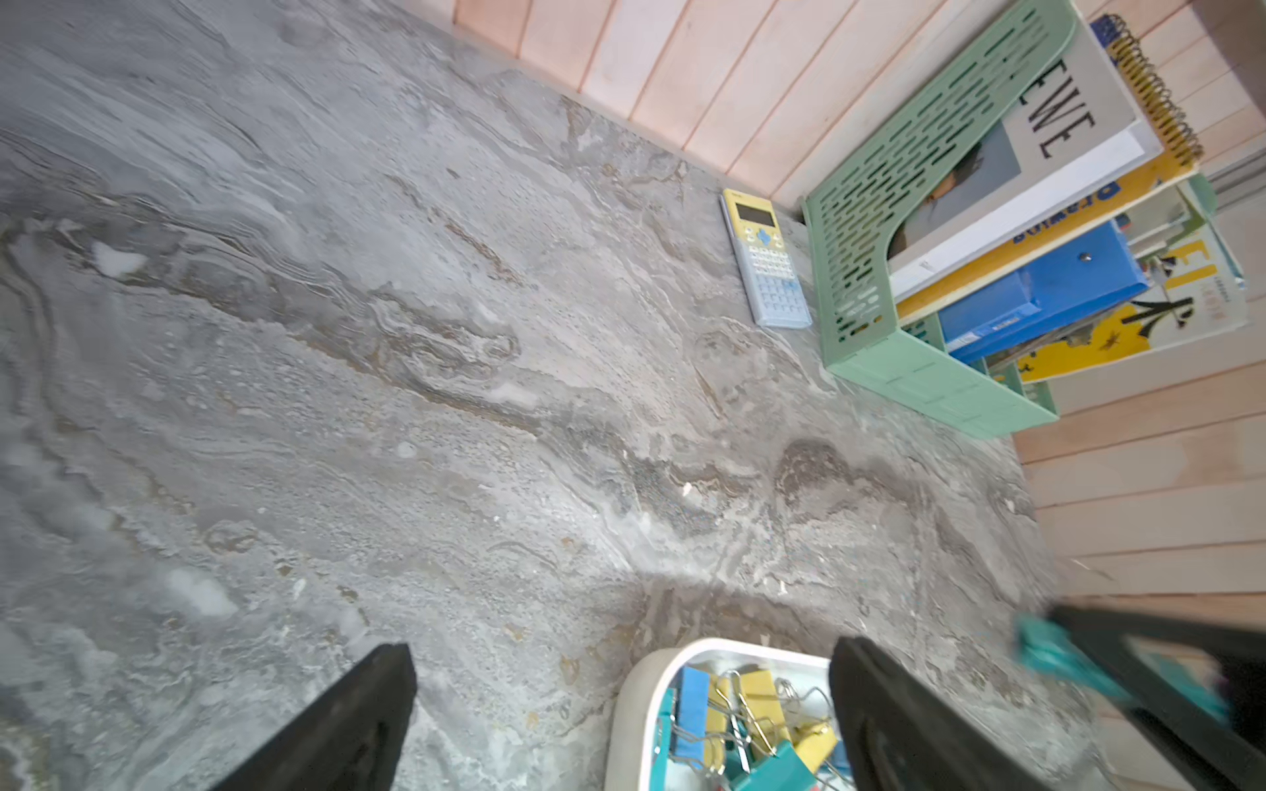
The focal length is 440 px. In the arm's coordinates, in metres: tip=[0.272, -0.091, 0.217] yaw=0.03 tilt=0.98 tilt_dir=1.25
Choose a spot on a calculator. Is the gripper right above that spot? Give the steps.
Calculator: pixel (775, 298)
Going straight down, the gripper lands at: (464, 632)
Error right in the image: about 0.280 m
Error up in the image: about 0.301 m
Image right, in the arm's axes = (cos(yaw), sin(yaw)) = (cos(0.03), sin(0.03)) = (1.000, 0.030)
Image up, in the arm's axes = (-sin(yaw), cos(yaw)) = (-0.030, 1.000)
Move = error right * image right + error up * image up = 0.280 * (1.000, 0.030) + 0.301 * (-0.030, 1.000) = (0.271, 0.309) m
Target = tip + move = (0.272, -0.091) + (0.271, 0.309) = (0.543, 0.218) m
Length of the move = sqrt(0.271^2 + 0.309^2) = 0.411 m
Lined up (within 0.02 m)? 0.411 >= 0.02, so no
